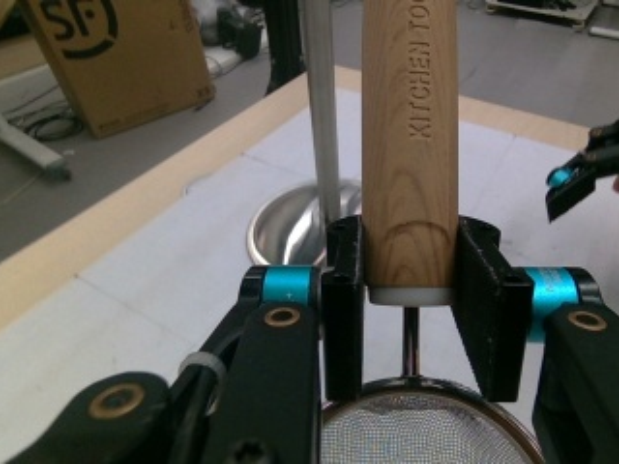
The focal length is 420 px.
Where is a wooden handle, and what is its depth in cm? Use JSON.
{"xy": [409, 35], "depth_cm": 8.3}
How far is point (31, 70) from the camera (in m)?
2.04
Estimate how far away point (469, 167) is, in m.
0.46
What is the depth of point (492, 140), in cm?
49.9
